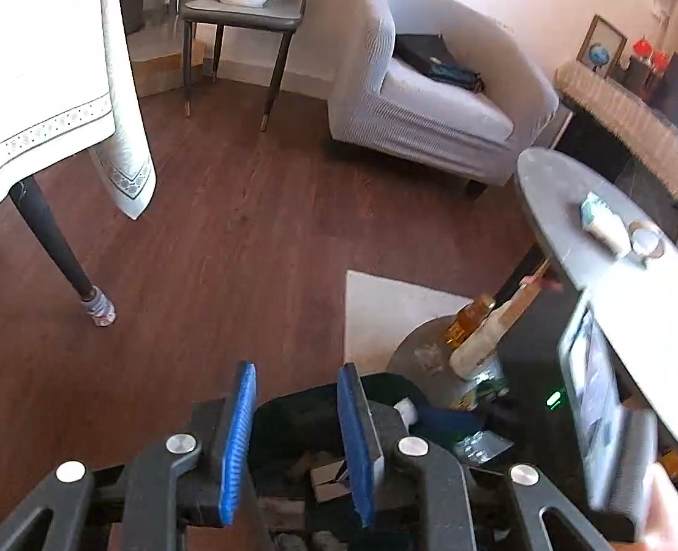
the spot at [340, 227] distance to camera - 41 inches
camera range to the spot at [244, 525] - 20 inches
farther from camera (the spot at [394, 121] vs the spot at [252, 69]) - the spot at [252, 69]
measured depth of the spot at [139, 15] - 75 inches
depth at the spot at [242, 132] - 49 inches
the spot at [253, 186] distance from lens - 41 inches
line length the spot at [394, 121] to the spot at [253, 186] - 19 inches
